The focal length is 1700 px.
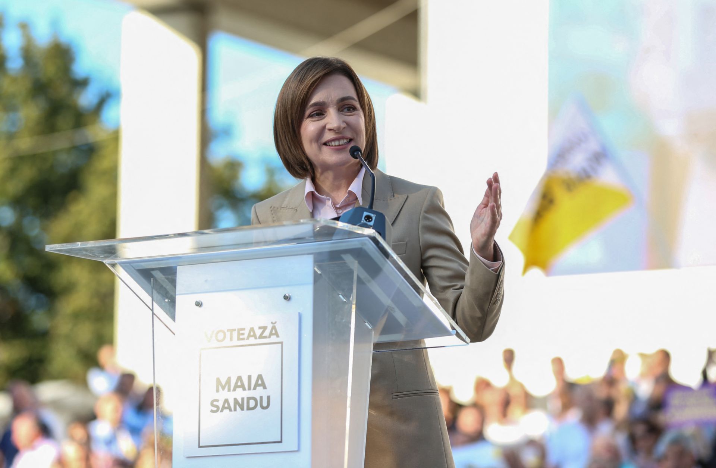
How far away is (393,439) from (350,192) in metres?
0.54

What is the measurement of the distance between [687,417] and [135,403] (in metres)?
5.46

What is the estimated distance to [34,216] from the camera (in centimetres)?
2369

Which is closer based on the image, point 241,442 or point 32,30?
point 241,442

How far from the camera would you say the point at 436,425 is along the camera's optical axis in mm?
2846

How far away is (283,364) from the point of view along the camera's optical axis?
2096 mm

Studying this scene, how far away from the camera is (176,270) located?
2318 millimetres

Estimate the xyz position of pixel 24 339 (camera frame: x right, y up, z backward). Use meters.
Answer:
(-4.38, -1.39, -22.25)

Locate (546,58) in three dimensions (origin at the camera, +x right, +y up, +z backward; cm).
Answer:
(80, 75, -721)

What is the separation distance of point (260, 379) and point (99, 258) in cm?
39

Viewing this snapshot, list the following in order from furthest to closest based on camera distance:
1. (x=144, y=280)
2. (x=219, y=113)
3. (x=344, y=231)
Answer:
(x=219, y=113), (x=144, y=280), (x=344, y=231)

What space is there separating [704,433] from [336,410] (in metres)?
4.57

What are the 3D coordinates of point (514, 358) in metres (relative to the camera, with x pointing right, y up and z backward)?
(0.68, -0.55, -7.41)

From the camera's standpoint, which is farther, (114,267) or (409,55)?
(409,55)

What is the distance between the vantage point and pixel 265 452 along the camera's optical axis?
2.07 metres

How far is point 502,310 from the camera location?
7410 millimetres

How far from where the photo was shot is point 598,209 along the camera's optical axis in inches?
273

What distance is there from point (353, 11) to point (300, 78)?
12068 millimetres

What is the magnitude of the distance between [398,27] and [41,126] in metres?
11.5

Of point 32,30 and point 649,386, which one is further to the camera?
point 32,30

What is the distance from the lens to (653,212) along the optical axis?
665 centimetres

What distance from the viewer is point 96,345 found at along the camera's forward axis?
2158cm

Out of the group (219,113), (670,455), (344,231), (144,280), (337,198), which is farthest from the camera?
(219,113)
